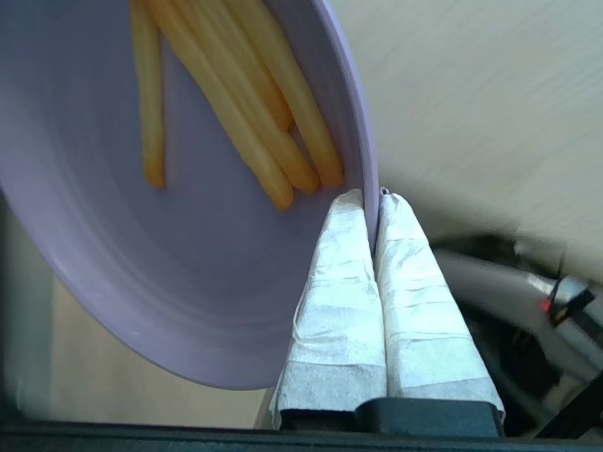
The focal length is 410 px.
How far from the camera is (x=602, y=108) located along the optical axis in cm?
21.5

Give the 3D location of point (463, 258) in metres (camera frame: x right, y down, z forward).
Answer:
(0.103, 0.021, 0.251)

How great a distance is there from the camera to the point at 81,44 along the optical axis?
0.174 metres

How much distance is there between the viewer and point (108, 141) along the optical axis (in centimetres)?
19.3

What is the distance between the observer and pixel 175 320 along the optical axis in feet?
0.627

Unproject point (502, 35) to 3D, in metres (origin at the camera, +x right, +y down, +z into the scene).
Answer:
(0.115, -0.109, 0.222)

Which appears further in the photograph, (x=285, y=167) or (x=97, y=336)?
(x=97, y=336)

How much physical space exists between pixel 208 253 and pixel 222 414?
0.725ft

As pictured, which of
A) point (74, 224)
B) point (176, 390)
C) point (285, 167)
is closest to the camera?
point (285, 167)

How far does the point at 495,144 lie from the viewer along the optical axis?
0.236 meters

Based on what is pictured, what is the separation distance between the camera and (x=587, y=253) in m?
0.234

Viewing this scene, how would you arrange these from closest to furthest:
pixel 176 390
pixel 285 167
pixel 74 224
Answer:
pixel 285 167 < pixel 74 224 < pixel 176 390

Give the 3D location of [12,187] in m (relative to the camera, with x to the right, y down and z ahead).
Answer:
(-0.131, -0.018, 0.192)

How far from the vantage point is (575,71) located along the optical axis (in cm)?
21.6

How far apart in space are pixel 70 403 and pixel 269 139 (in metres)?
0.397

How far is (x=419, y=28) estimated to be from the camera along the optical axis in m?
0.232

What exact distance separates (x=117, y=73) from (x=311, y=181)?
0.099 meters

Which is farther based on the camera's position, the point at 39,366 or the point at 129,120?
the point at 39,366

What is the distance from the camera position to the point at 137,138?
0.186m

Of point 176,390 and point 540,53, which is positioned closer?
point 540,53

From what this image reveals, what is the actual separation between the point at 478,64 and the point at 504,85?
0.020m

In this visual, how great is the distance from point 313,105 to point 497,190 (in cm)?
15.8

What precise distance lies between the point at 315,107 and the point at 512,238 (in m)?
0.175
